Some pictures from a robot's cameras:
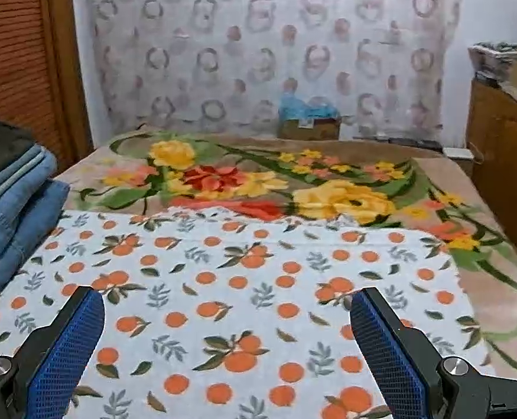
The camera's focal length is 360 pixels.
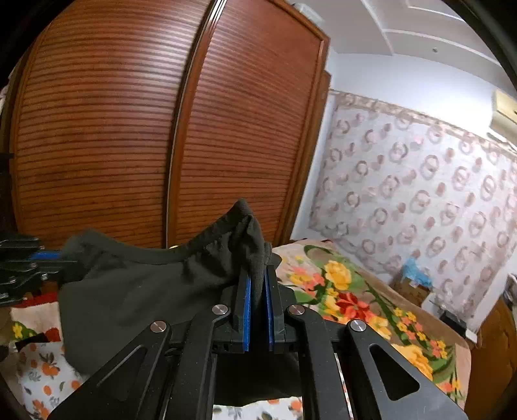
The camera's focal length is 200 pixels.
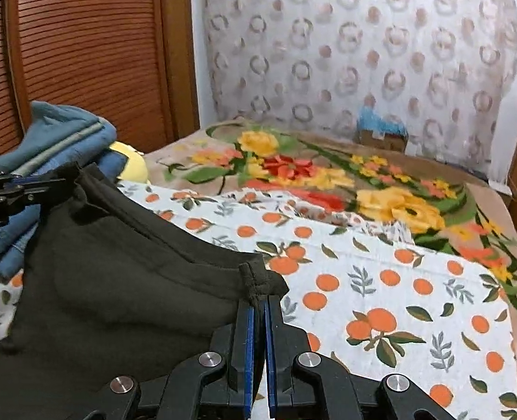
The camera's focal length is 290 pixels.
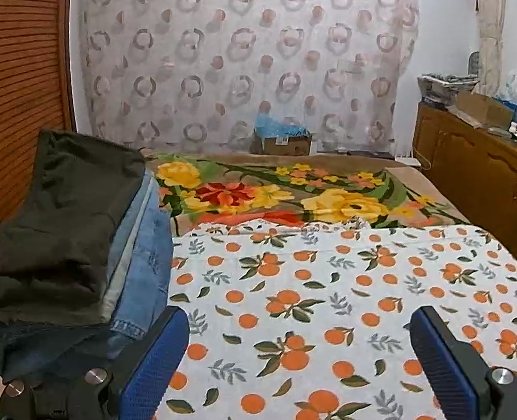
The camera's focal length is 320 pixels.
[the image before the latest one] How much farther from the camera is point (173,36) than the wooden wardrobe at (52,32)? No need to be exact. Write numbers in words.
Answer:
sixty-two centimetres
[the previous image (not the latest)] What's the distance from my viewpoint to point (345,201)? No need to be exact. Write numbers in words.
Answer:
eighty-eight centimetres
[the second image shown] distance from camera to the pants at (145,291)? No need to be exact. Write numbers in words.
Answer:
fourteen centimetres
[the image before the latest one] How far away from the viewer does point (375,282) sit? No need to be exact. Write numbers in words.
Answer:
twenty-four centimetres
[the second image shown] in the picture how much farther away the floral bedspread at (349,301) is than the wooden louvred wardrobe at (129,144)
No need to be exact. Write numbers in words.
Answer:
twenty-six centimetres
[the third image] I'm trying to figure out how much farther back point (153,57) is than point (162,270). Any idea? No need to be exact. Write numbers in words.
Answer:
ninety-four centimetres
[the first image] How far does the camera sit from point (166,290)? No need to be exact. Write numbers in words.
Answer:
thirty-eight centimetres
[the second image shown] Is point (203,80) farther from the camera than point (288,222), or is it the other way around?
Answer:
point (288,222)
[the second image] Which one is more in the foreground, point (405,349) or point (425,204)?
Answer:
point (405,349)
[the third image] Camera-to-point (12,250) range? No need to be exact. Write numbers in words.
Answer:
twenty-six centimetres
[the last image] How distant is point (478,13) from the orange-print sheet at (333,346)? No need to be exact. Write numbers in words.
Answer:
two hundred thirty-nine centimetres
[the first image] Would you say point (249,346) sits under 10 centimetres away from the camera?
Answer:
nope
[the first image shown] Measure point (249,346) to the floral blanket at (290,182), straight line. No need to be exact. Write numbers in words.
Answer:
ninety-two centimetres
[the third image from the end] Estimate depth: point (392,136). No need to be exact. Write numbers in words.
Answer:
one hundred thirty-eight centimetres
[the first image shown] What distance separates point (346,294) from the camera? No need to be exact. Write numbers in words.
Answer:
thirty-seven centimetres
